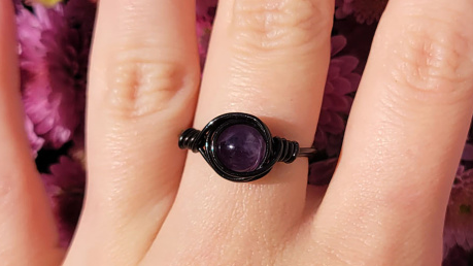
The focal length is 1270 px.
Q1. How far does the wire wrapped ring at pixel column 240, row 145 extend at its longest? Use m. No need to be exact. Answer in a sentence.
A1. A ruler laid along the wire wrapped ring at pixel column 240, row 145 would read about 0.02 m.

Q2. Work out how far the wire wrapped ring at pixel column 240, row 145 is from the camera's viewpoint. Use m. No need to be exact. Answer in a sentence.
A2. Along the camera's viewing axis, the wire wrapped ring at pixel column 240, row 145 is 0.21 m out.

